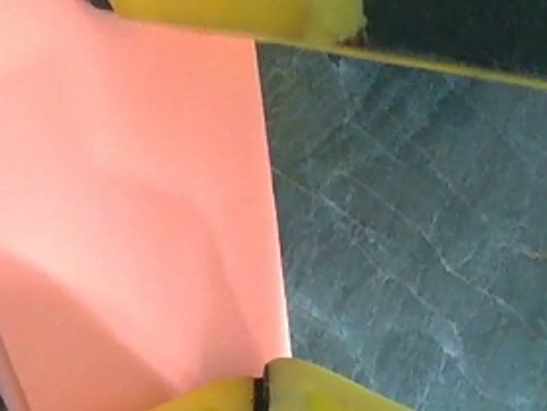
Prompt: Estimate, in the real 3D scene, the distance from the spot at pixel column 210, row 218 to the spot at pixel column 97, row 74. I need it in mm. Roughly is fine. Write numbers in words.
Response: twenty-one millimetres

Prompt: Out of the spot at pixel column 407, row 82 and the spot at pixel column 97, row 74, which one is the farther away?
Response: the spot at pixel column 407, row 82

Prompt: From this vantage point, how far off is the spot at pixel column 243, row 234? I need it in mm. Roughly is fine. Write numbers in words.
Response: ninety-three millimetres

Prompt: Give the depth of the spot at pixel column 74, row 230 relative to the camera. I need it in mm. Roughly is fine. Write numbers in words.
Response: eighty-one millimetres

